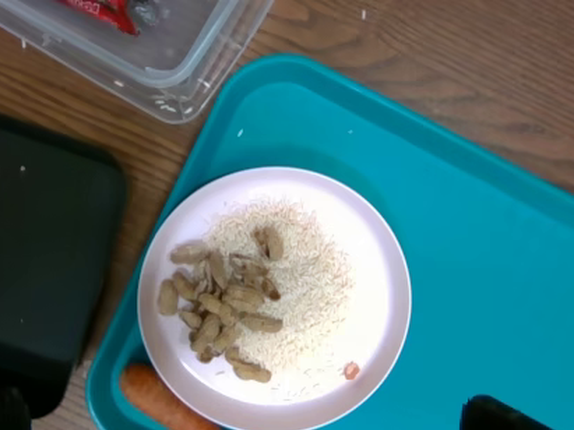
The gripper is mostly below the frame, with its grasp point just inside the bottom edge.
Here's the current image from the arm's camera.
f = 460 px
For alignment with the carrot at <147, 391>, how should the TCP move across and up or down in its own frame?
Move 6.7 cm to the left and 15.1 cm down.
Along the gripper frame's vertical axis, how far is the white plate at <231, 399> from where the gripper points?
It's 17.1 cm down in the gripper's frame.
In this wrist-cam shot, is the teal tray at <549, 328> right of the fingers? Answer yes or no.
Yes.
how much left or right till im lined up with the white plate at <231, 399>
1.0 cm to the left, roughly.
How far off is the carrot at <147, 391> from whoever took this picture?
31.2 cm from the camera.
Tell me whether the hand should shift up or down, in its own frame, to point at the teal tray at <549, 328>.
Move down.
